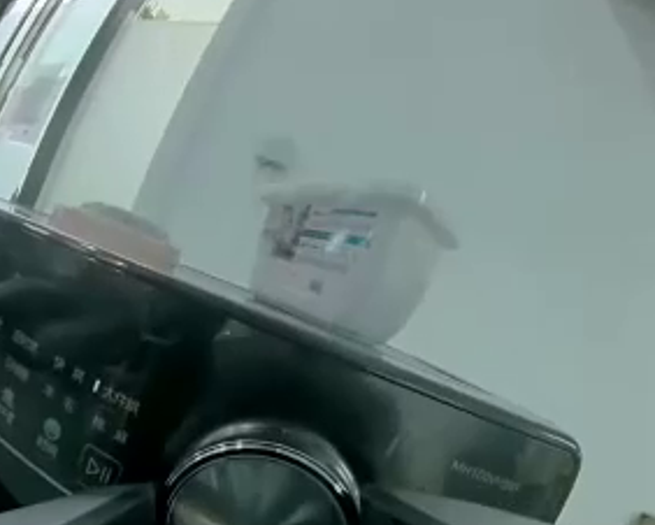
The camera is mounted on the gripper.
> Depth of point 205,142 from the viewer?
1030 millimeters.
> What's the camera depth reading for point 19,173?
1534 millimeters.
> camera to point 258,444 distance pls
84 millimeters.
> Estimate the distance between the camera and the dial at pixel 261,523.
78 millimeters.
> Order point 33,365 and point 135,36 by distance to the camera: which is closest?
Point 33,365.
> So how far away from us is point 200,184 in this picture?
1003 millimeters.
> I need to know: is point 231,33 over 600 millimeters from the camera? Yes or no?
Yes.
